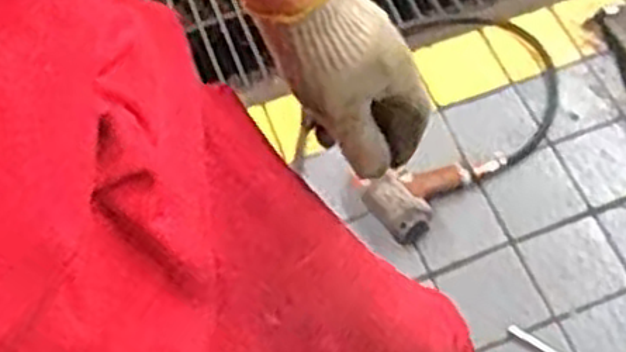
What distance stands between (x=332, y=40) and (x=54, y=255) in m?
0.286

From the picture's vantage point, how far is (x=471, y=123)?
5.703ft

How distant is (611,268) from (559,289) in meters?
0.096

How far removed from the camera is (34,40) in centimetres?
33.7

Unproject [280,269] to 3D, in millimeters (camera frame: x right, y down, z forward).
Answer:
(-22, 63, 643)

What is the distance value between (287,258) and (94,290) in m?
0.241

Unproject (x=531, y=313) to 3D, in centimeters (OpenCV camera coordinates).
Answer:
(35.4, 22.3, 152.8)

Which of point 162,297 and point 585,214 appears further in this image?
point 585,214

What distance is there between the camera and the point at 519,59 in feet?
5.981

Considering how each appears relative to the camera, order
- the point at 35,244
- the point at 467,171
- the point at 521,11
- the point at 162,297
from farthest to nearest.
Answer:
1. the point at 521,11
2. the point at 467,171
3. the point at 162,297
4. the point at 35,244

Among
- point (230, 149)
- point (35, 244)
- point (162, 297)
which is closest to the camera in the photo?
point (35, 244)

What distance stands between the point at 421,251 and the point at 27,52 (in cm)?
130.0

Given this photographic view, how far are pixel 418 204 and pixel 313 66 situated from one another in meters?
1.046

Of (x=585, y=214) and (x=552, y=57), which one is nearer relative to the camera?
(x=585, y=214)

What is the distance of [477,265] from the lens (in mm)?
1576

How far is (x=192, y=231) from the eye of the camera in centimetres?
46.1

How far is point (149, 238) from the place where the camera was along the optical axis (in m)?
0.445

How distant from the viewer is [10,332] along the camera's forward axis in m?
0.339

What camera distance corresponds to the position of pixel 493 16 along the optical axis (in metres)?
1.931

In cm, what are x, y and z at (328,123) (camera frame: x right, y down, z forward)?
(1.0, -3.3, 60.3)

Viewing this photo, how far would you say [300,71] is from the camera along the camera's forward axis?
0.586 metres

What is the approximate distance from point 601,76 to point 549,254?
0.399 meters

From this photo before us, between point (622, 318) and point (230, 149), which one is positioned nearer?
point (230, 149)
